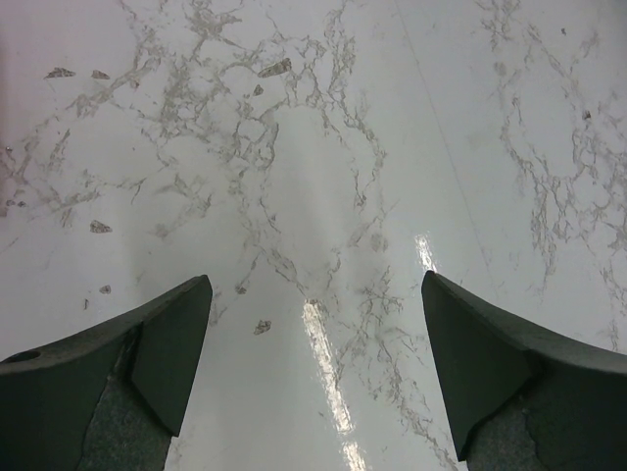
(1) Ranking point (557,383) and point (244,259) by distance from the camera, which comes out farther?
Solution: point (244,259)
(2) Ranking point (292,132) and point (484,172) by distance from the camera, which comes out farther?
Solution: point (484,172)
(3) Ranking point (115,78) and point (450,151) by distance from the camera, which comes out farther?
Solution: point (450,151)
(4) What's the distance from my viewpoint to point (268,194) in centimeters? Number only.
Solution: 23.8
(5) Measure the straight-line distance from point (292,132) to point (244,259). Report lengths in centimeters. Number only.
Solution: 8.9
